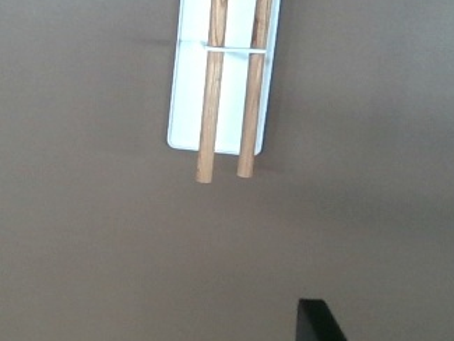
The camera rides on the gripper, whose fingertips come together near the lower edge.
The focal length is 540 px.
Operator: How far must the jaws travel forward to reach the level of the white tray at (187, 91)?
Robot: About 424 mm along the axis.
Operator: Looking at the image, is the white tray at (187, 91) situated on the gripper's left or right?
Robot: Right, no doubt.
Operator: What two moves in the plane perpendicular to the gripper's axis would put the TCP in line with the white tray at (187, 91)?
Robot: Move the gripper 27 mm right and 61 mm up.
